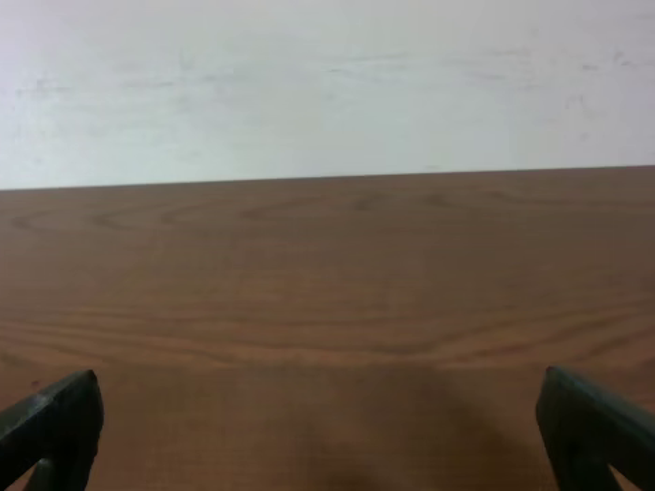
(1) What distance separates point (x=138, y=295) from the camera, in centimetres? Return JSON.
Solution: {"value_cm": 41.5}
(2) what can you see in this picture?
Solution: a brown wood-grain surface, a pale scuffed surface behind it, and two dark gripper fingers.
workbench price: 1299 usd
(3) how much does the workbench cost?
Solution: 1299 usd
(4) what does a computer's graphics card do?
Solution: it renders the images and video that get shown on the screen.
(5) How far does the camera sit from the white wall @ (x=321, y=82), in centimetres? Return JSON.
Solution: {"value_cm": 55.1}
(6) Please compare point (x=442, y=41) and point (x=612, y=424) and say which is nearer to the camera. Return JSON.
Solution: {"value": "point (x=612, y=424)"}
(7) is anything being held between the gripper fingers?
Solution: no, nothing
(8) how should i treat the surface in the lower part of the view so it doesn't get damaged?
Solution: avoid scratching it
